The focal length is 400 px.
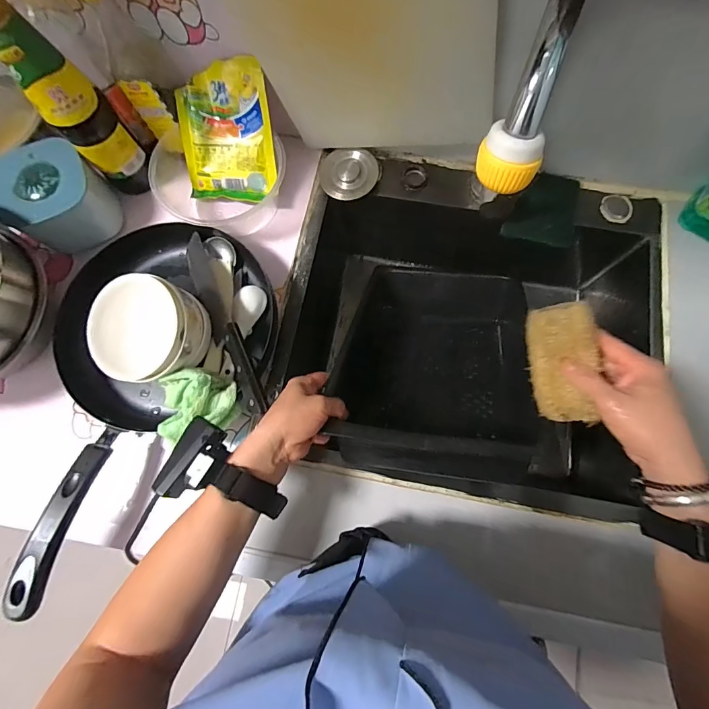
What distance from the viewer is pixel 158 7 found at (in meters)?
0.425

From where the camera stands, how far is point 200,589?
351mm

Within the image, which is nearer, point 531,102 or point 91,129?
point 531,102

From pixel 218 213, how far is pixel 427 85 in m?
0.332

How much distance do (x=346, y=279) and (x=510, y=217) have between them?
300 millimetres

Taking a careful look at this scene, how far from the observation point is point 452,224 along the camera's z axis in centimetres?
70.8

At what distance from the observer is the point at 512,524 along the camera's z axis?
459 mm

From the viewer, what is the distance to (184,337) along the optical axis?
17.30 inches

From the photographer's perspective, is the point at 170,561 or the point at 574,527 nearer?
the point at 170,561

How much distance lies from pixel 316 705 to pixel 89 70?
691mm

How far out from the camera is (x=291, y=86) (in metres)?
0.482

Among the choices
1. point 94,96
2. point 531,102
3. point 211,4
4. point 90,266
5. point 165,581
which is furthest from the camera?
point 90,266

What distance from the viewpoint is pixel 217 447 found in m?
0.386

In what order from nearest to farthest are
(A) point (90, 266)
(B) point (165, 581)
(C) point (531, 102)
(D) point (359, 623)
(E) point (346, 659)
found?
(E) point (346, 659) → (D) point (359, 623) → (C) point (531, 102) → (B) point (165, 581) → (A) point (90, 266)

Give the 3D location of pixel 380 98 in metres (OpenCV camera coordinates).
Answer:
(0.034, -0.338, 0.505)

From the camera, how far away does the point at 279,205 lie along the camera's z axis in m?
0.560

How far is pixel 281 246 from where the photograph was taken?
55.0 cm

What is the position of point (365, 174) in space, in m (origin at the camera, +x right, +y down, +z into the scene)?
(0.016, -0.254, 0.548)

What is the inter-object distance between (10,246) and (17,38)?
205 mm

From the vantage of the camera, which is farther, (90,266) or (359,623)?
(90,266)

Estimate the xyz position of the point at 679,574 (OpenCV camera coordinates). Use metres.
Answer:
(0.241, 0.161, 0.299)

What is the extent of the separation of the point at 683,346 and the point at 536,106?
426 millimetres

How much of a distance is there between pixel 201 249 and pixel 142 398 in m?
0.201
